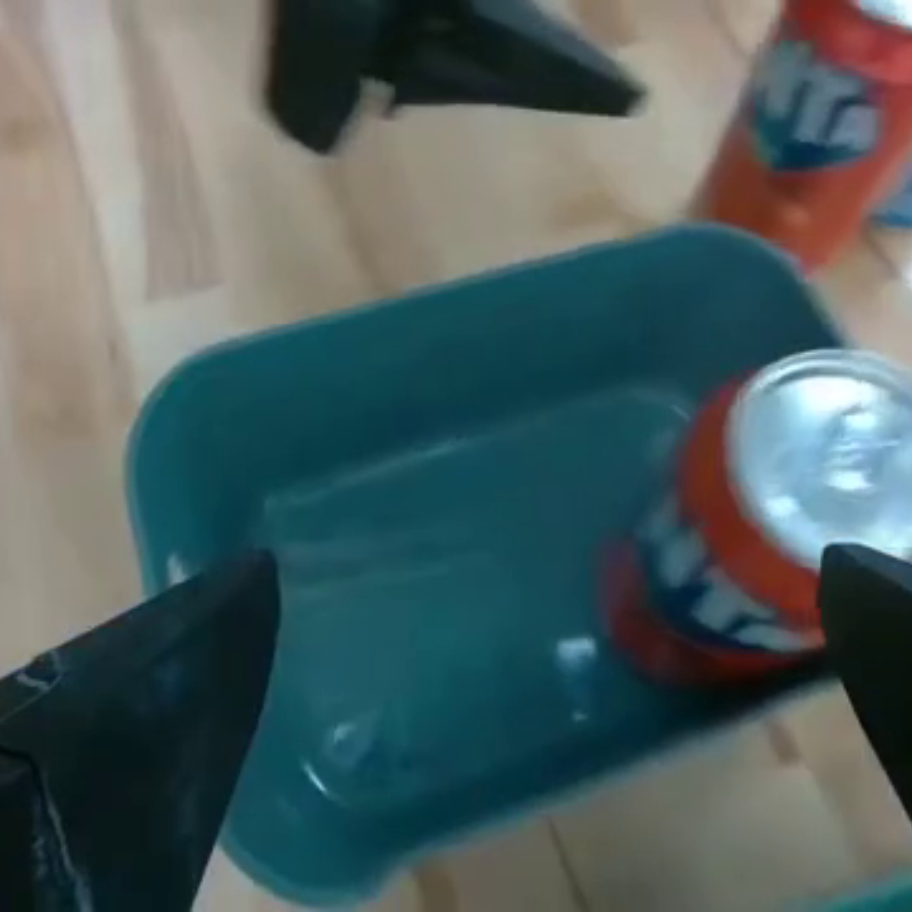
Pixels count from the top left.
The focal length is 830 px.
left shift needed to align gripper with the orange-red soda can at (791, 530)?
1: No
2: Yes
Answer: 1
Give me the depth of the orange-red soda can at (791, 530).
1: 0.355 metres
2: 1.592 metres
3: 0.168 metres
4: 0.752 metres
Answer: 3
